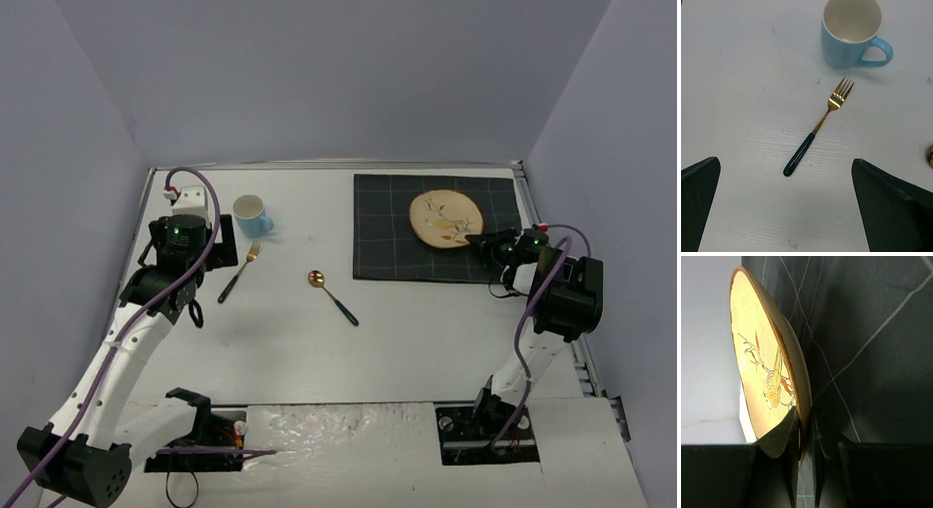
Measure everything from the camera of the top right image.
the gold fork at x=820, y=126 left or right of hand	right
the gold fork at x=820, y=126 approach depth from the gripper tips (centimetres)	17
